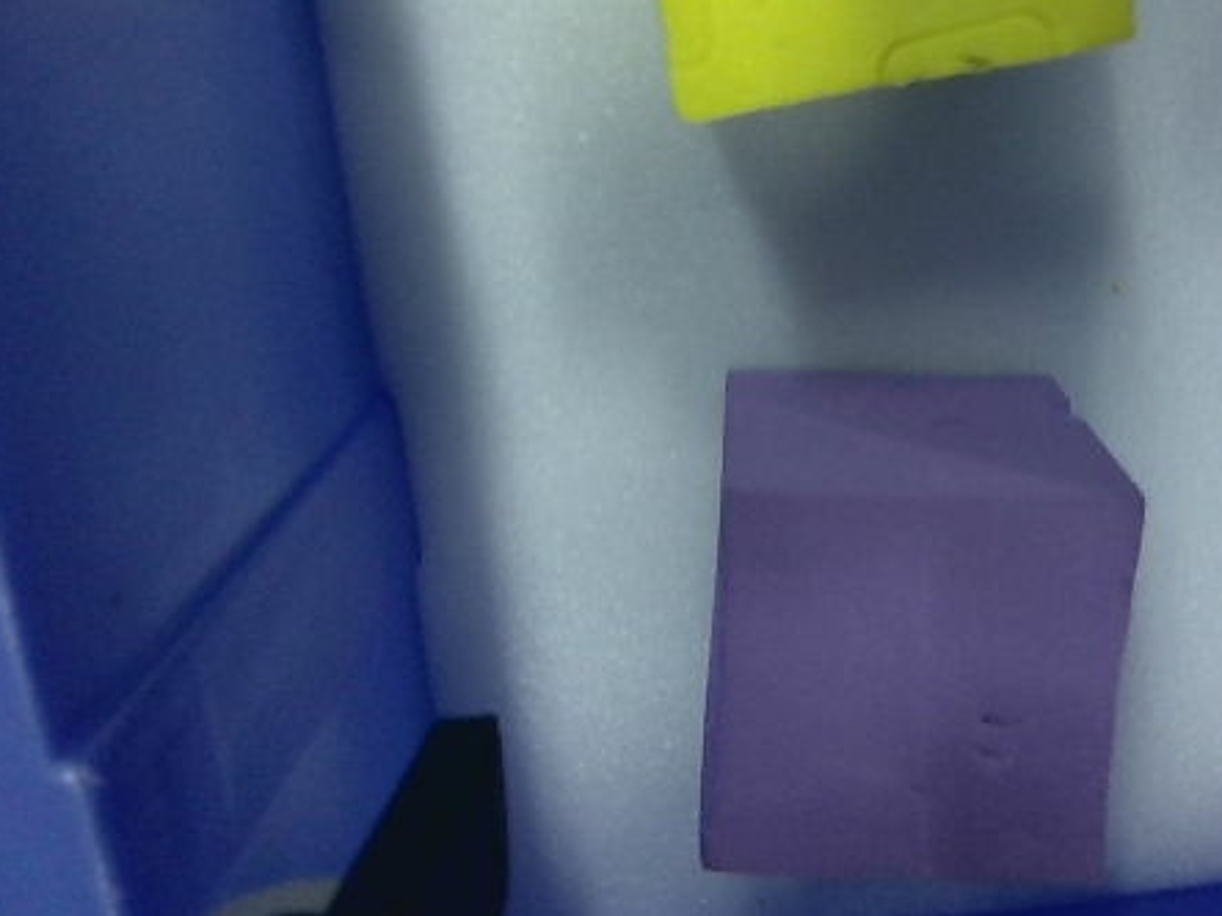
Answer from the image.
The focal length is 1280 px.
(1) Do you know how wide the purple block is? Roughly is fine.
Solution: Close to 56 mm.
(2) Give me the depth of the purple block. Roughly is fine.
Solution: Depth: 174 mm.
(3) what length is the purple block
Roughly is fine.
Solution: Roughly 79 mm at its longest.
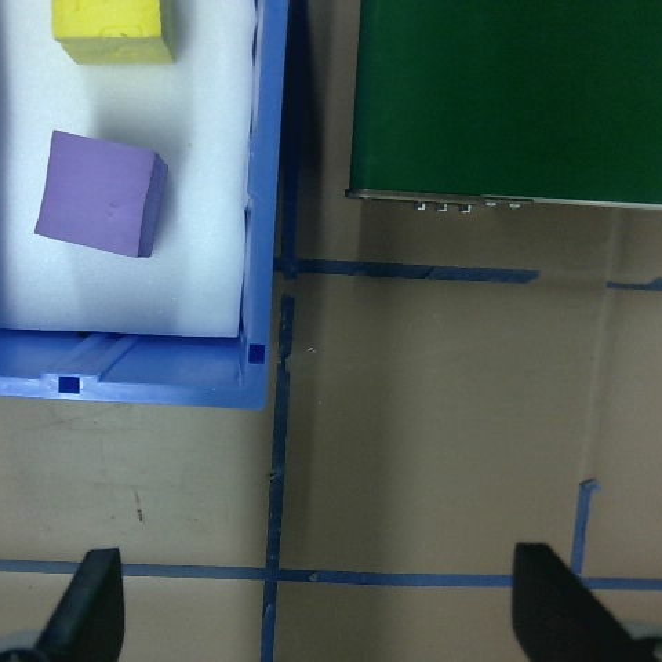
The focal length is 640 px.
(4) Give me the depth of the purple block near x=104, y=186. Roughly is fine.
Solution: Depth: 357 mm.
